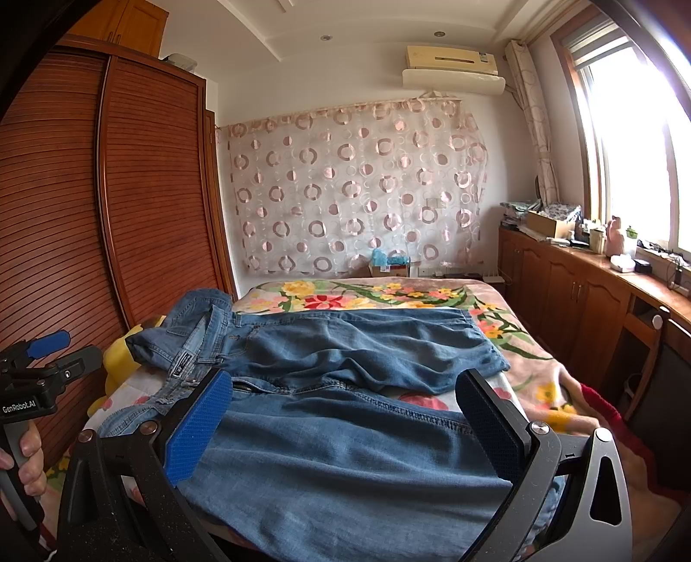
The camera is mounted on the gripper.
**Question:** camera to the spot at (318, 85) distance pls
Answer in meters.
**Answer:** Maybe 1.717 m.

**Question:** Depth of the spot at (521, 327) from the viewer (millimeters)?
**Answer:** Looks like 857 mm.

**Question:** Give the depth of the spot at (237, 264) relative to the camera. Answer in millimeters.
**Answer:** It's 2367 mm away.

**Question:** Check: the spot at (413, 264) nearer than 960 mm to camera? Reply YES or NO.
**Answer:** NO

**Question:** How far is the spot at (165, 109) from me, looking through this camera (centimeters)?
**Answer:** Looks like 82.6 cm.

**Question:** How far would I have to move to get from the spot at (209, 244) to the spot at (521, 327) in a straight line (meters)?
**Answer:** Looks like 1.547 m.

